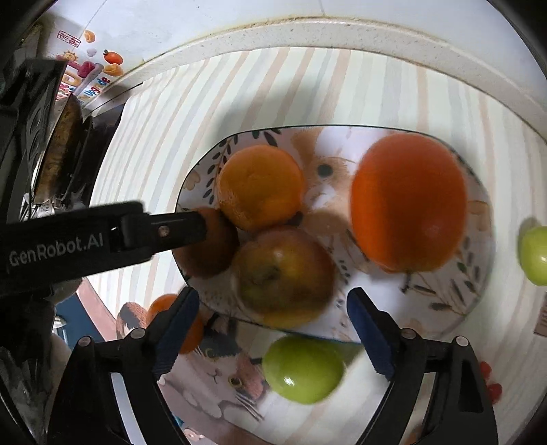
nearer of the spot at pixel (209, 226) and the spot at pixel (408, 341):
The spot at pixel (408, 341).
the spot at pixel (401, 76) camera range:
14.8 centimeters.
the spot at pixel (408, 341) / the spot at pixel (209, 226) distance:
13.6 centimeters.
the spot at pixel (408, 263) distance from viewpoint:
8.9 centimeters.
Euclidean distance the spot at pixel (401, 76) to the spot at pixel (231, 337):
32.5 centimeters.
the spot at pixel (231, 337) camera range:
18.4 centimeters.
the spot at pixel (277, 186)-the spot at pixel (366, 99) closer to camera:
The spot at pixel (277, 186).
